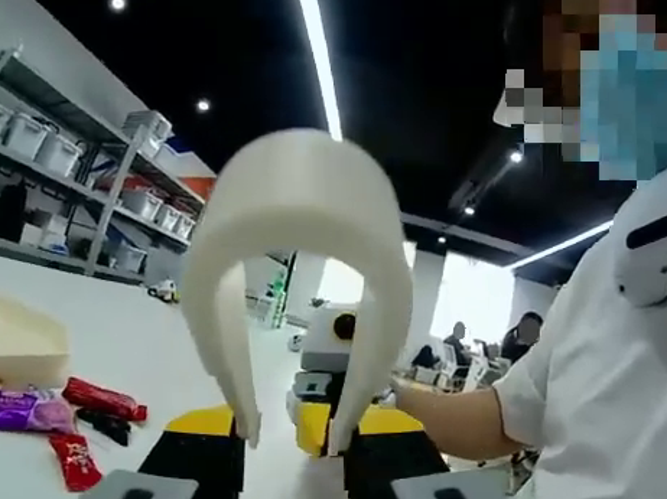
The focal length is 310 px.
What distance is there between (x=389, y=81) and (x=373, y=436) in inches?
114.75

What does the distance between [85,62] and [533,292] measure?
772.1 centimetres

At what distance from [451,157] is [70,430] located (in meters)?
3.840

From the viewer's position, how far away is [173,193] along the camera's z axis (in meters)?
3.327

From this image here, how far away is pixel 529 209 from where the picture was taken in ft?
12.516

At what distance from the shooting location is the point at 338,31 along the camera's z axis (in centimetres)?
197.1

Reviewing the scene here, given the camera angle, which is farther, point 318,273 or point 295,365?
point 318,273

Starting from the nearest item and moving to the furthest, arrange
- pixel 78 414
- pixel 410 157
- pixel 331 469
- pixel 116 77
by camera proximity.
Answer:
pixel 78 414, pixel 331 469, pixel 116 77, pixel 410 157

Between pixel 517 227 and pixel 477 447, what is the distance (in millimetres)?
5106

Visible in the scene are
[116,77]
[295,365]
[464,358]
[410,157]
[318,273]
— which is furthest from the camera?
[318,273]

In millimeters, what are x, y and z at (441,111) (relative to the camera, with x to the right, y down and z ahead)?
(1092, -1357, 2670)

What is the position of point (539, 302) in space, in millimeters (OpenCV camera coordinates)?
(4281, 969, 5170)

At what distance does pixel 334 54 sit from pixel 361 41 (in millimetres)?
298

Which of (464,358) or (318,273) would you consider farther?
(318,273)

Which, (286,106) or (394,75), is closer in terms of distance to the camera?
(394,75)

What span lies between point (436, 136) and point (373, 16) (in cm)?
160.8

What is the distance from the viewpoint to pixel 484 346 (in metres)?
3.525

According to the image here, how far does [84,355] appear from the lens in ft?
0.904

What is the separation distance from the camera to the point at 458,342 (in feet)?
14.875

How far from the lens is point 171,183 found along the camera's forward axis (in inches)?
116.46

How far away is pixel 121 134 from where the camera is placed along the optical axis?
1.939 m

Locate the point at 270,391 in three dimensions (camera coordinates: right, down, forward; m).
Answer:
(-0.095, 0.223, 0.435)

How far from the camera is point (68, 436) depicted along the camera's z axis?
114 mm
